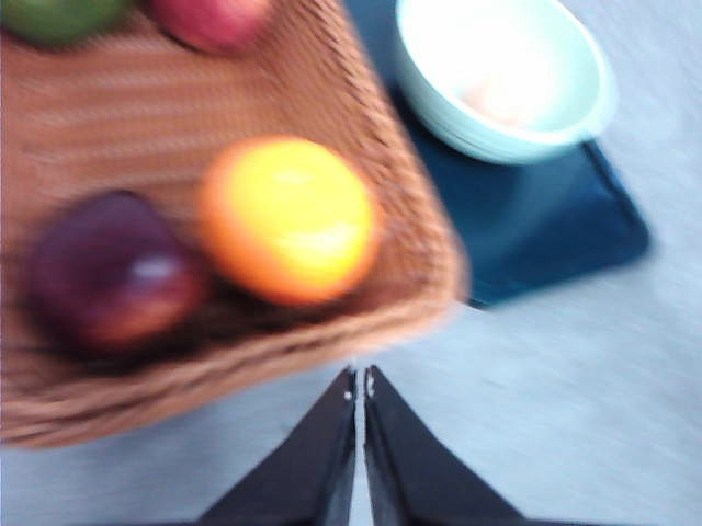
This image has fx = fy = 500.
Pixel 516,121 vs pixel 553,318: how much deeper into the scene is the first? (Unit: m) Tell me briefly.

Seen from the camera, pixel 516,121 lies further off than pixel 553,318 by about 0.048 meters.

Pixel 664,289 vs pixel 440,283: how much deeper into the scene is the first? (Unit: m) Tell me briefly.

Seen from the camera, pixel 664,289 lies further off than pixel 440,283 by about 0.121 meters.

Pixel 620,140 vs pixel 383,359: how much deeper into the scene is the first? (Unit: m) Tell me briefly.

Seen from the camera, pixel 620,140 lies further off than pixel 383,359 by about 0.131 meters.

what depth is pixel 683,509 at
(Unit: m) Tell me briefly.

Along the camera's viewing axis, pixel 683,509 is 0.272 meters out.

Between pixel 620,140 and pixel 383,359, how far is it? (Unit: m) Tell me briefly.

Pixel 383,359 and pixel 620,140 sit about 0.273 meters from each other.

